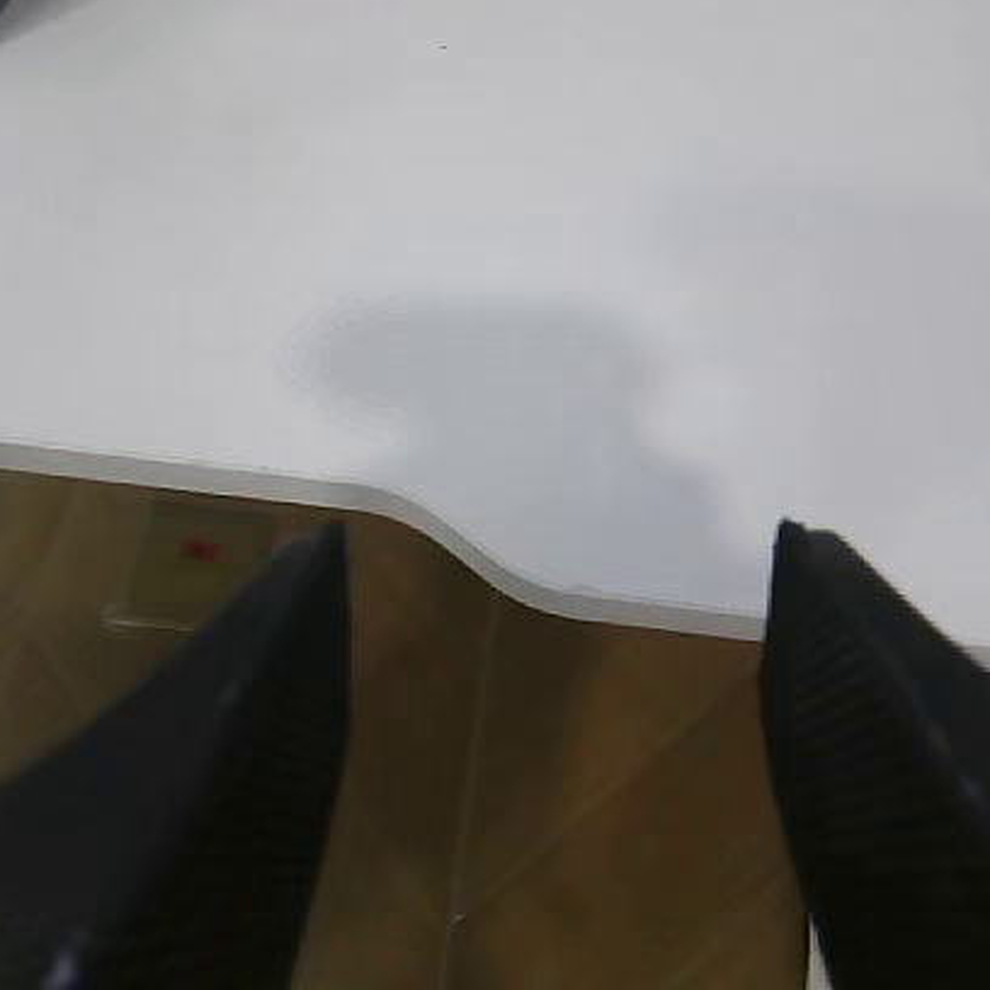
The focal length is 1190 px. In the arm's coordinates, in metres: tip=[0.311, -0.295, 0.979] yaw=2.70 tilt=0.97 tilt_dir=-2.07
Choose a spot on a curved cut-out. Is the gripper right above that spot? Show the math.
Curved cut-out: pixel (493, 566)
Where the gripper would land: (479, 883)
Error right in the image ≈ 0.003 m
Error up in the image ≈ 0.081 m
Image right, in the arm's axes = (cos(yaw), sin(yaw)) = (cos(2.70), sin(2.70)) = (-0.904, 0.427)
Image up, in the arm's axes = (-sin(yaw), cos(yaw)) = (-0.427, -0.904)
Move = error right · image right + error up · image up = 0.003 · (-0.904, 0.427) + 0.081 · (-0.427, -0.904) = (-0.037, -0.072) m
New position = tip + move = (0.311, -0.295) + (-0.037, -0.072) = (0.274, -0.367) m
Length of the move = √((-0.037)² + (-0.072)²) = 0.081 m
Lined up (within 0.02 m)? 0.081 ≥ 0.02, so no
